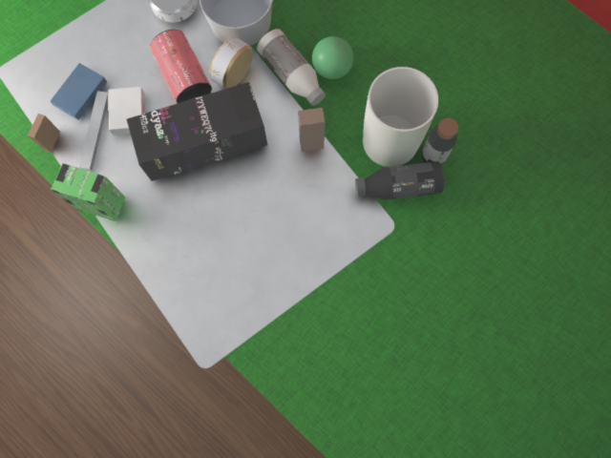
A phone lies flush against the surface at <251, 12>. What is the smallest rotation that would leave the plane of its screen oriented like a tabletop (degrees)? 0
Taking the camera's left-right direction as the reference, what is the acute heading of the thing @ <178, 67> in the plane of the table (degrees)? 63
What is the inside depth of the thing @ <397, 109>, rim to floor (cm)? 15.9
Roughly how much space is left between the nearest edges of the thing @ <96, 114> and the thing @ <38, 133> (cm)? 5.2
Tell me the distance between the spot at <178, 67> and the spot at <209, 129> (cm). 13.6
